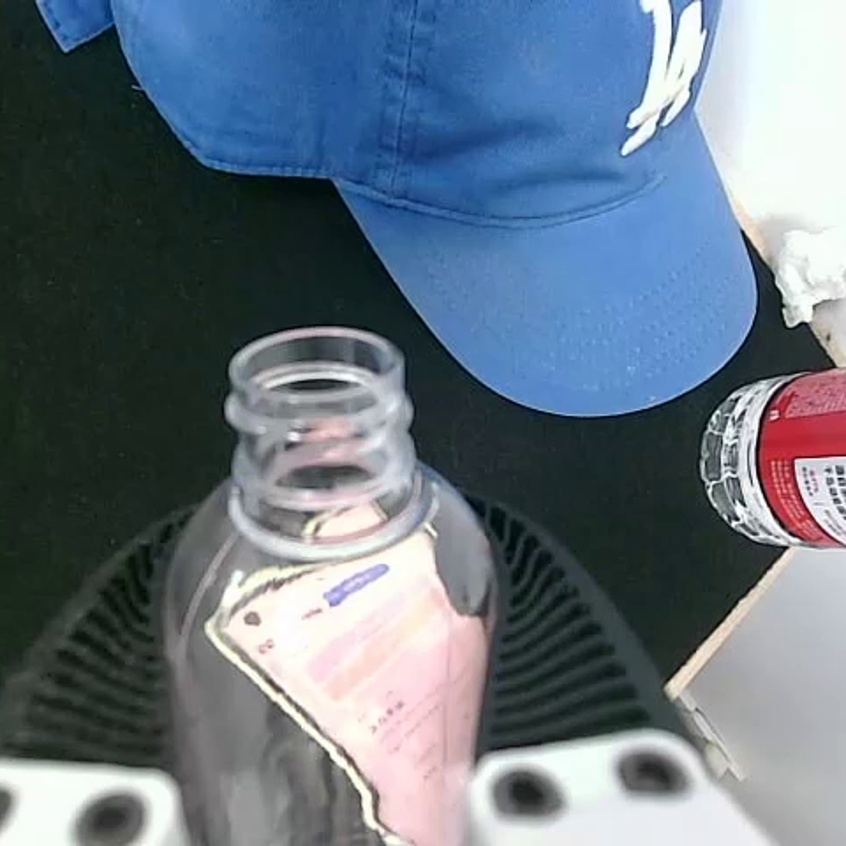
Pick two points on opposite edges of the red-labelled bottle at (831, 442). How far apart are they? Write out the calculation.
Physical span ≈ 5.6 cm
Opposite edges: (831, 371), (831, 549)
Span in the image = 549 - 371 = 178 px
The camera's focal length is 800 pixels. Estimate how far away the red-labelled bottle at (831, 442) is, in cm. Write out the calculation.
Depth = focal length × physical span / span in the image = 800 × 5.6 / 178 = 25.2 cm
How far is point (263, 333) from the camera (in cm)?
25.1
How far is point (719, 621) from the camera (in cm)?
29.1
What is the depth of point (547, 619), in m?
0.102
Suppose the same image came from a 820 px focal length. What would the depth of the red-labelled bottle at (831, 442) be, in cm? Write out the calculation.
Depth = focal length × physical span / span in the image = 820 × 5.6 / 178 = 25.8 cm
